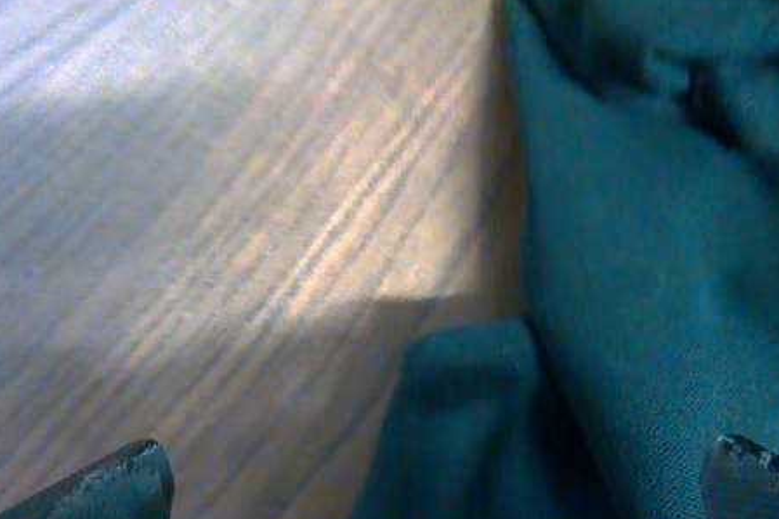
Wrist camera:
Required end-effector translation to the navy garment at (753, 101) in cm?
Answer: Right 9 centimetres, then up 4 centimetres, then forward 10 centimetres.
